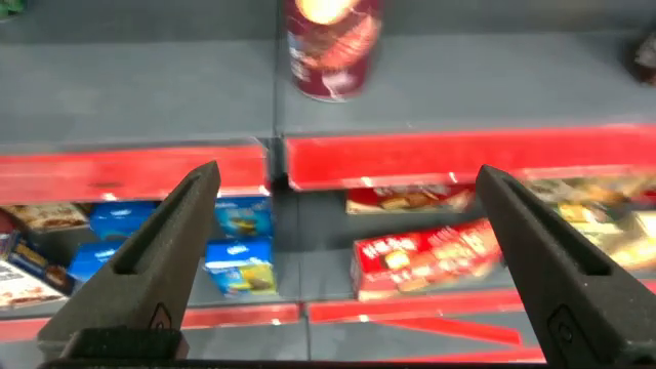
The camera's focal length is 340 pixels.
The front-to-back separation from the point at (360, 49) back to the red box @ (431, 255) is 25.3cm.
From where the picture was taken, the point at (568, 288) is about 7.5cm away.
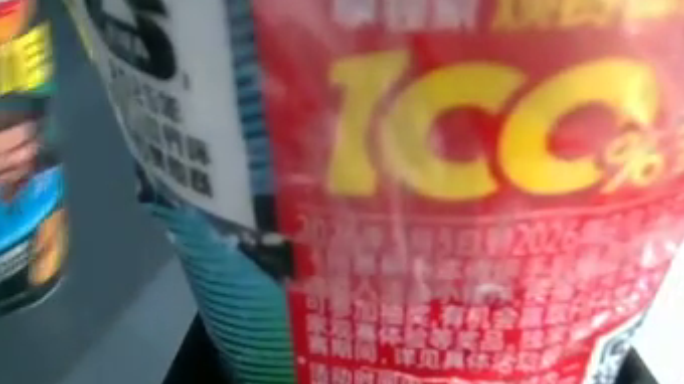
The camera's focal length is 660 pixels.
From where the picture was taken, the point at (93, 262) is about 33.3cm away.
